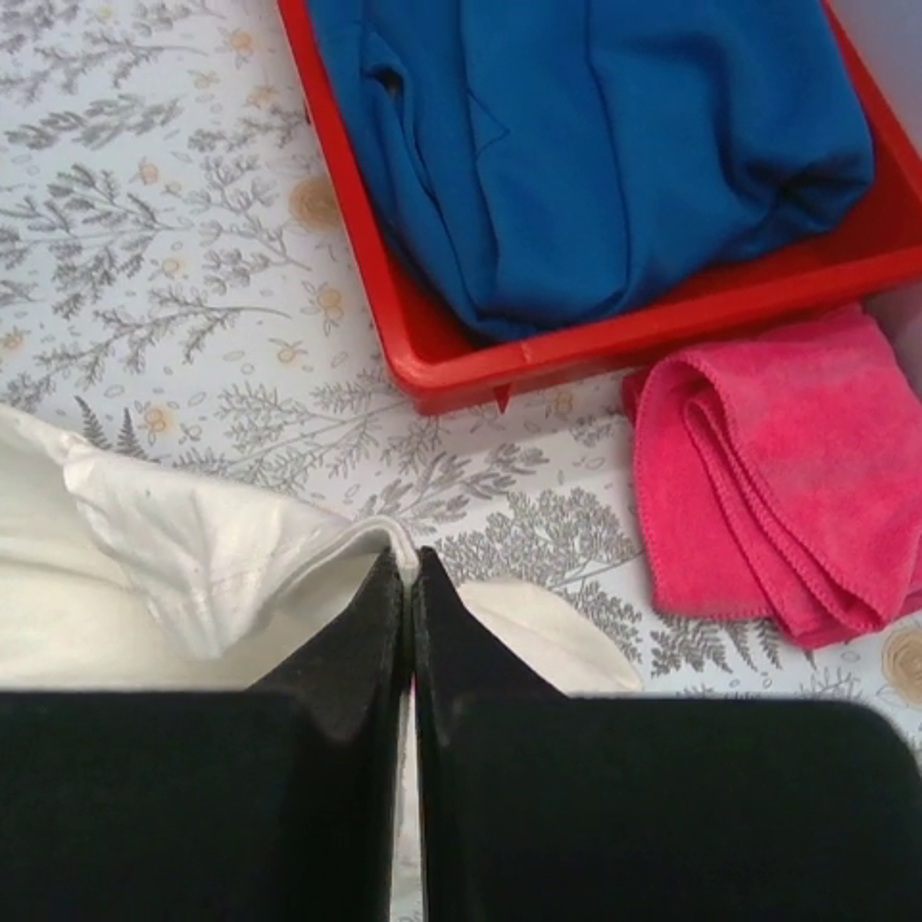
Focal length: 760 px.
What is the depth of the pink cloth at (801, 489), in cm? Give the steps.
True size: about 15.7 cm
Edge pixels: (763, 335), (840, 640)
Size in the image = sqrt((840 - 763)^2 + (640 - 335)^2) = 315 px
Depth = focal length * true size / size in the image = 760 * 15.7 / 315 = 37.9 cm
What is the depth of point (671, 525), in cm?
37.4
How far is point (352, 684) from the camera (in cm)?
8.1
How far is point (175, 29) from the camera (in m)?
0.49
